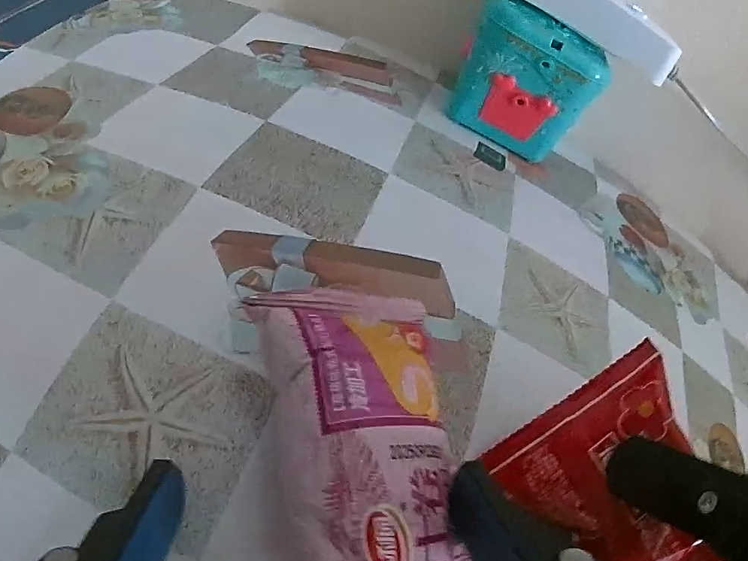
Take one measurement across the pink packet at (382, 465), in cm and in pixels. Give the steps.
Physical size ≈ 4.5 cm
Opposite edges: (281, 482), (447, 455)
Size in the image = √((447 − 281)² + (482 − 455)²) = 168 px
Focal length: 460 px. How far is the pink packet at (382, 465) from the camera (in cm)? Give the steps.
Depth = focal length × physical size ÷ size in the image = 460 × 4.5 ÷ 168 = 12.3 cm
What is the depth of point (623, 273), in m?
0.227
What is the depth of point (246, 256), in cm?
16.8
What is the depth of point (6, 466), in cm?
11.4
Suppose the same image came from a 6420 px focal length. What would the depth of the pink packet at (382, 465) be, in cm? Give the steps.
Depth = focal length × physical size ÷ size in the image = 6420 × 4.5 ÷ 168 = 172.0 cm
